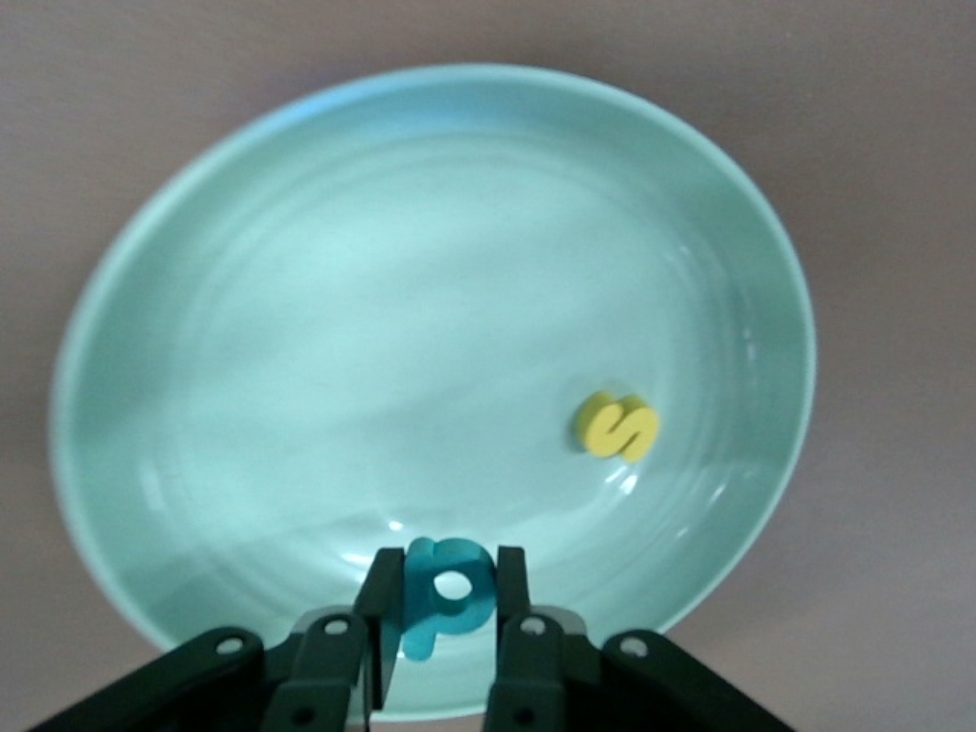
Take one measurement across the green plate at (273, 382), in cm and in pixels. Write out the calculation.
True span: about 18.4 cm
Opposite edges: (58, 358), (814, 353)
Span in the image = sqrt((814 - 58)^2 + (358 - 353)^2) = 756 px
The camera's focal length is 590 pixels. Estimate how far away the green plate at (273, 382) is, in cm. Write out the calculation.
Depth = focal length * true span / span in the image = 590 * 18.4 / 756 = 14.4 cm
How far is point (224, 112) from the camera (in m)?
0.13
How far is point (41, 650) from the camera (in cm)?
18.4
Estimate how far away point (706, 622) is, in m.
0.25
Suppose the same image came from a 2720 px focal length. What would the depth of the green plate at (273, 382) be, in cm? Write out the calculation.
Depth = focal length * true span / span in the image = 2720 * 18.4 / 756 = 66.2 cm
